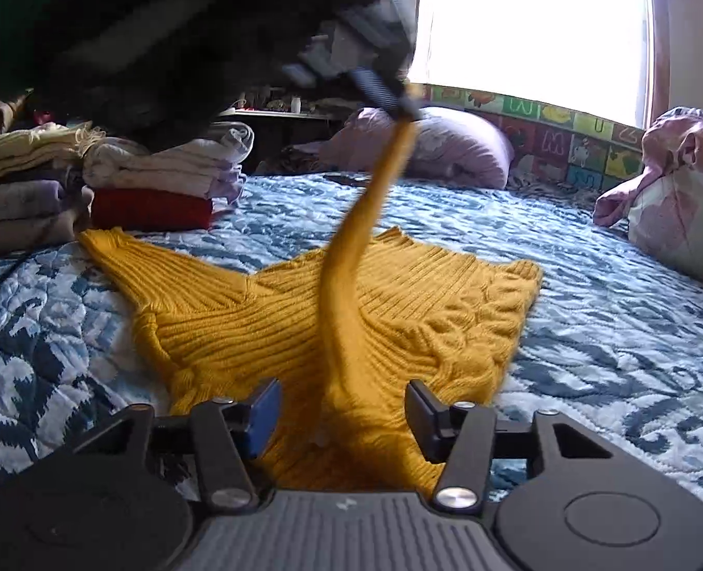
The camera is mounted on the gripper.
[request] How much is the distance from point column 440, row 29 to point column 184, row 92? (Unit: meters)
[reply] roughly 1.99 m
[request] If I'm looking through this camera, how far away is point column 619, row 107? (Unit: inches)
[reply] 53 in, roughly.
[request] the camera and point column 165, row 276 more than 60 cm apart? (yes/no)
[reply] No
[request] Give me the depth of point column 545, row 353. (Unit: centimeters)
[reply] Maybe 29 cm.
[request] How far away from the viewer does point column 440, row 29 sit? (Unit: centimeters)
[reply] The depth is 160 cm.
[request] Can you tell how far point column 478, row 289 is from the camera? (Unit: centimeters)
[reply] I'd estimate 38 cm.
